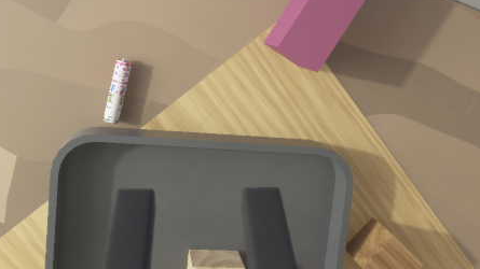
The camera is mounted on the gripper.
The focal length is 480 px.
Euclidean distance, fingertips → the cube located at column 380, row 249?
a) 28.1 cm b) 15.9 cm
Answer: a)
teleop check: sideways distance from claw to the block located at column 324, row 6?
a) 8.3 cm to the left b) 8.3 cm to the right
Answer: b)
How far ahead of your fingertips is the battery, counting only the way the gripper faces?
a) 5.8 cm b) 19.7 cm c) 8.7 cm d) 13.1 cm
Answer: b)
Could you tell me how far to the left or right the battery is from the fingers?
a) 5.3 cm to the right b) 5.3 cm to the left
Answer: b)
